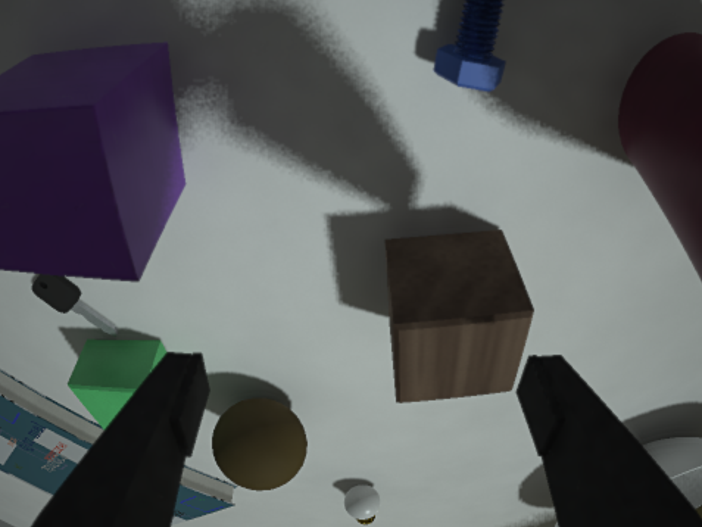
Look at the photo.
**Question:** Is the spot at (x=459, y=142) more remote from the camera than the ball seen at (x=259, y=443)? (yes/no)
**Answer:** No

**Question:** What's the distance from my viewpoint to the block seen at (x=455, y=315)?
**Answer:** The depth is 12.4 centimetres.

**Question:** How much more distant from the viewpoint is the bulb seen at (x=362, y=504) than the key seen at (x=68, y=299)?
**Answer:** Estimated 9.7 centimetres.

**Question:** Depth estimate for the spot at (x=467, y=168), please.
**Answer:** Maybe 13.5 centimetres.

